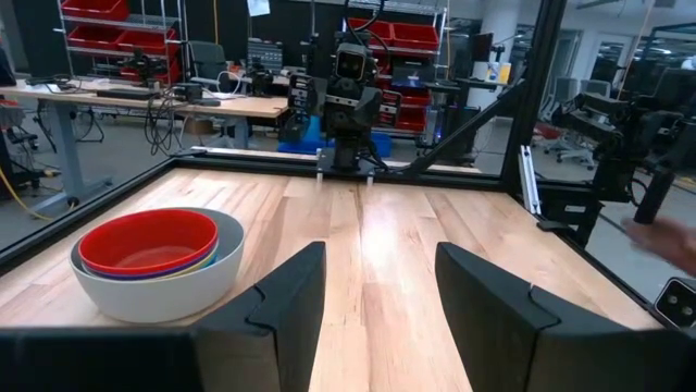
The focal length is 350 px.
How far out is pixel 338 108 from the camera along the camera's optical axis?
591 millimetres

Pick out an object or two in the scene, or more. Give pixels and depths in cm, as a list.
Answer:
- grey bowl (164, 294): 30.1 cm
- red bowl (147, 245): 38.5 cm

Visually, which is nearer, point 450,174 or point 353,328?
point 353,328

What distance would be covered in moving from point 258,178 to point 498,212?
0.48 m

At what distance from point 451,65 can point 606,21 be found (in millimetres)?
1965

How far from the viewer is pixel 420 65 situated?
4050 millimetres

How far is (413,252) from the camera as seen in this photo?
497 millimetres

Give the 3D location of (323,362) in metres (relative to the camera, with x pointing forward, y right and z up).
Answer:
(0.303, -0.024, -0.140)

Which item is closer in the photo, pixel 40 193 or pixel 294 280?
pixel 294 280

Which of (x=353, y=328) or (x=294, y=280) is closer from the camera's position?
(x=294, y=280)

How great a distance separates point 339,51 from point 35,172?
3079 mm

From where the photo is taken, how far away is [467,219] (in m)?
0.62

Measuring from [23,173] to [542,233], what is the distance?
10.820 ft

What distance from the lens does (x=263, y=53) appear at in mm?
3496

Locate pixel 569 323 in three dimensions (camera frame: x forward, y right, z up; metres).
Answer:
(0.059, 0.037, -0.021)

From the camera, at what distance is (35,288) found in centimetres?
35.8

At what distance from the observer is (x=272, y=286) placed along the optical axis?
7.5cm

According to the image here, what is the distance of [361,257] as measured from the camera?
18.58 inches
